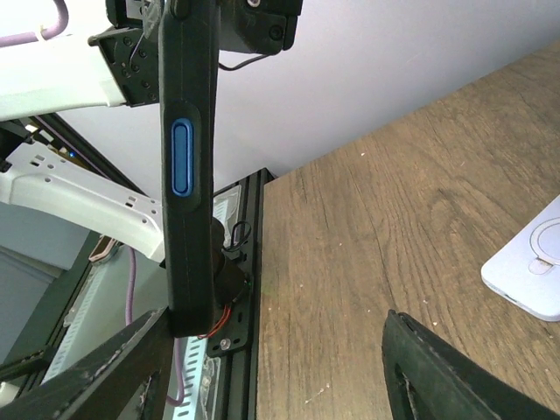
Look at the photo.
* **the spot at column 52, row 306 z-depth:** 282.3 centimeters
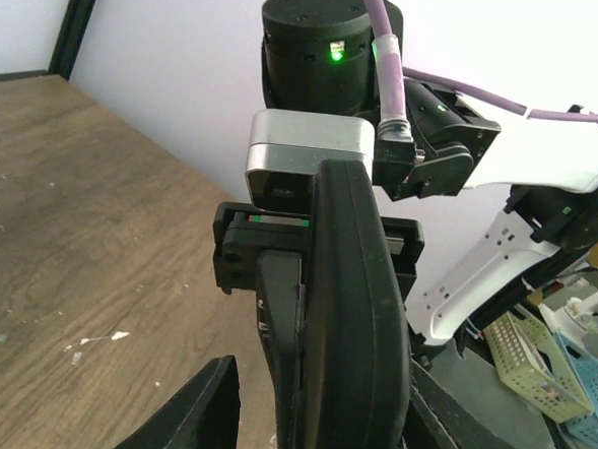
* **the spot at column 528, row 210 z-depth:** 43.3 centimeters
